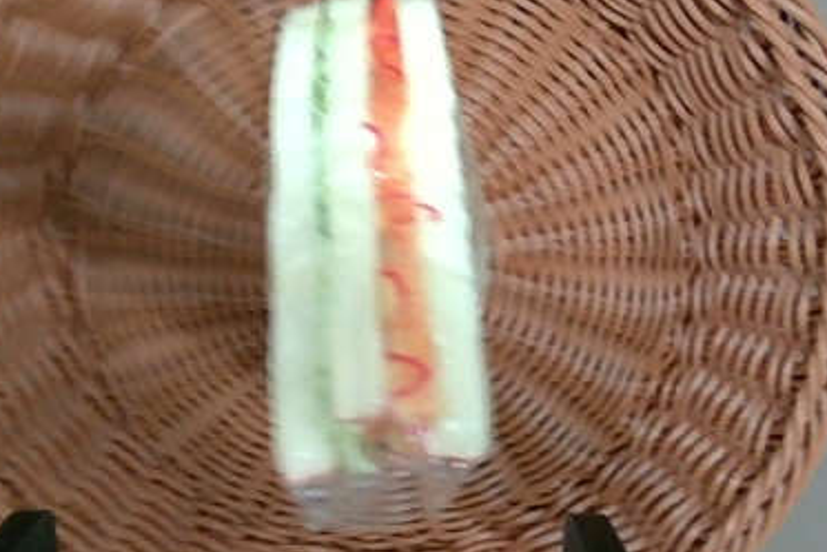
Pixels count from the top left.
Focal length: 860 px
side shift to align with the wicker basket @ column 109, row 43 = 7 centimeters left
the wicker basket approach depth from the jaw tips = 13 centimeters
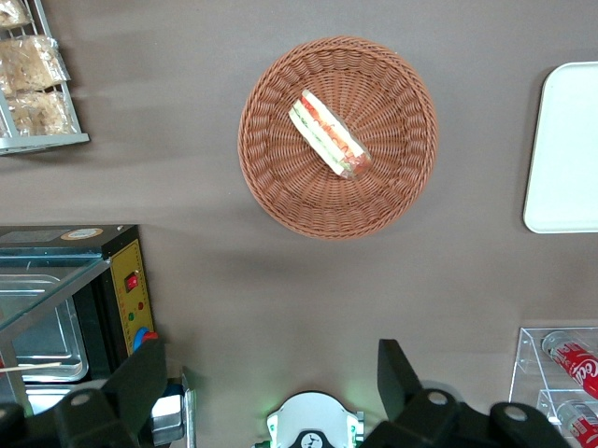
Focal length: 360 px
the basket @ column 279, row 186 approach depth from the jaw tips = 45 centimeters
